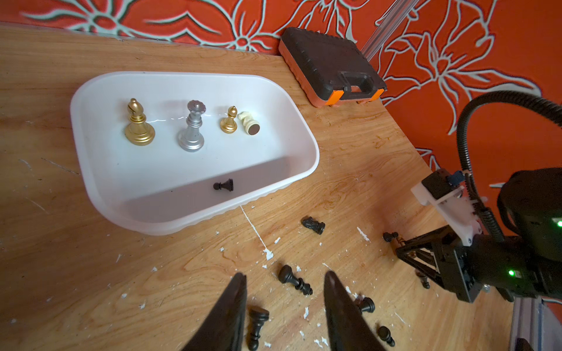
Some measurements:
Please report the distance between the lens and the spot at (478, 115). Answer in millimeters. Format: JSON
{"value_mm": 519}
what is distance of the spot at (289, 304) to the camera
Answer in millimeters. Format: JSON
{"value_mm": 229}
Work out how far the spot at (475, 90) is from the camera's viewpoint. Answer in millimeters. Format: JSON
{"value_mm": 511}
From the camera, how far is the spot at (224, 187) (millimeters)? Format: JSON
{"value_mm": 250}
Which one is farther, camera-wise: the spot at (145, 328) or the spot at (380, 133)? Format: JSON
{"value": "spot at (380, 133)"}
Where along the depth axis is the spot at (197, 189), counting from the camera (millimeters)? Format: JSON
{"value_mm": 240}
